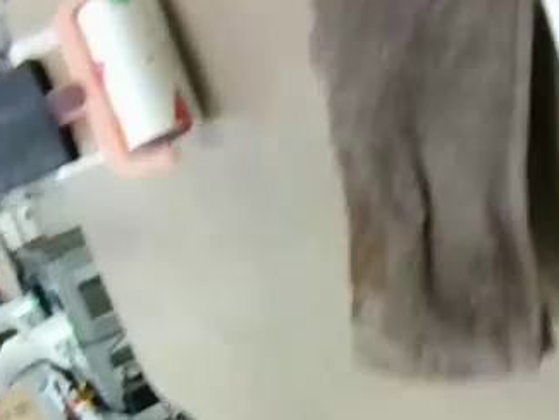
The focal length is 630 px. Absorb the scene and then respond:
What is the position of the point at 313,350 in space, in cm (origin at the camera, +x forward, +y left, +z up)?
(42.4, -2.4, -9.6)

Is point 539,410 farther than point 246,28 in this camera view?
No

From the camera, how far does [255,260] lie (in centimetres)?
44.5

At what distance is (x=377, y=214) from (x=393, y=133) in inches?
1.40

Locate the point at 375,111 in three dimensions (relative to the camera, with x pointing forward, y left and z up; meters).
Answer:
(0.254, -0.039, 0.041)

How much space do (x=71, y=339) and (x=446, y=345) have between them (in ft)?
6.560

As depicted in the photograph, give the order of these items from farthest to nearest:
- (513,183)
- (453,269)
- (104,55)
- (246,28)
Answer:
(104,55), (246,28), (453,269), (513,183)

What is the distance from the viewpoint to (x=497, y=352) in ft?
0.754

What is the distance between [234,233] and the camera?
45.3 centimetres

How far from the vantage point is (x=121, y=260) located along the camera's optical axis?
73.3 centimetres

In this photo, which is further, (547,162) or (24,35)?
(24,35)

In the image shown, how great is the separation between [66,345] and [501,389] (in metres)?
2.015

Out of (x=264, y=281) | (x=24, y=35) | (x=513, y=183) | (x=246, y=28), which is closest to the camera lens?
(x=513, y=183)

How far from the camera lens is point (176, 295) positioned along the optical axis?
0.617m

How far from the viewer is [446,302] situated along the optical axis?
0.245m

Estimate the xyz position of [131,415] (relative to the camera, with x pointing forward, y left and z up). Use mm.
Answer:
(2166, 543, -744)

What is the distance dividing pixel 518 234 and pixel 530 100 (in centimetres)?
4.9

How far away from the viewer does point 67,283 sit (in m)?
2.066

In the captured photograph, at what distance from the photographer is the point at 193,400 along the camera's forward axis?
714mm

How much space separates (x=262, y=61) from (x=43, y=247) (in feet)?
7.545

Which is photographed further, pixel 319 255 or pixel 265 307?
pixel 265 307

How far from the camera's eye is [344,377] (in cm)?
40.2

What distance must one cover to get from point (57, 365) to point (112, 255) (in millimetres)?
1585
